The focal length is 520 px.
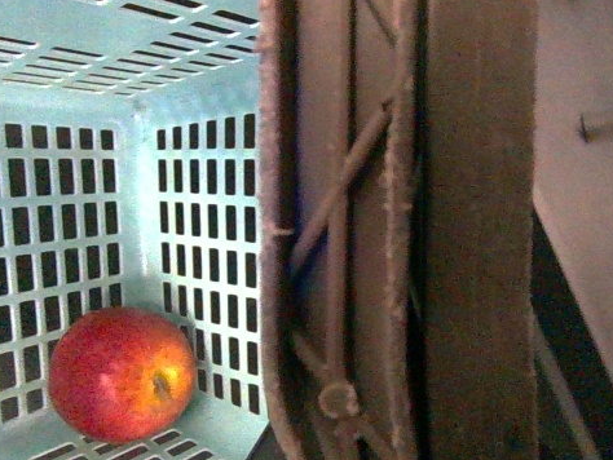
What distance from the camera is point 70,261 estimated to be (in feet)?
1.039

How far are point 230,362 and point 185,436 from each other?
49 millimetres

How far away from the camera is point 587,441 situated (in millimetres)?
661

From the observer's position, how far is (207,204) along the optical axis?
1.043ft

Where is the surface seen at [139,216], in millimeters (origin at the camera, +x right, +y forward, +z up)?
(-109, 344, 9)

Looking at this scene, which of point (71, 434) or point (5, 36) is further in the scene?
point (71, 434)

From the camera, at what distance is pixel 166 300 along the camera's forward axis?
1.128ft

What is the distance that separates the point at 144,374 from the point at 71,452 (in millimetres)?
60

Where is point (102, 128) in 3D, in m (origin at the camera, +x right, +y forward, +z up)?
(-0.125, 0.325, 0.062)

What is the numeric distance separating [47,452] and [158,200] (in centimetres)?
15.8

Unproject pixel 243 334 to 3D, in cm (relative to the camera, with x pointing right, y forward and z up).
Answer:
(-3.8, 31.3, -6.3)

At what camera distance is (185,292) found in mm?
333

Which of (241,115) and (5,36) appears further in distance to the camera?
(241,115)

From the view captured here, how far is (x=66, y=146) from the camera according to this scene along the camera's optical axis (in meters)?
0.311

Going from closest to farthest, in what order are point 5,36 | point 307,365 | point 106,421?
1. point 307,365
2. point 5,36
3. point 106,421

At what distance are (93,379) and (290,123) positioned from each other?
257mm

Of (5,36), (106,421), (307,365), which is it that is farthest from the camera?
(106,421)

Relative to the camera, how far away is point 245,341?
1.028 feet

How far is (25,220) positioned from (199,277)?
102 mm

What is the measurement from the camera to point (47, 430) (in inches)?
11.96

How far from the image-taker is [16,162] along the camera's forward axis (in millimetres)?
296

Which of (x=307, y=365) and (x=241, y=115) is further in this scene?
(x=241, y=115)

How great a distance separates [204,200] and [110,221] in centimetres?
6.4
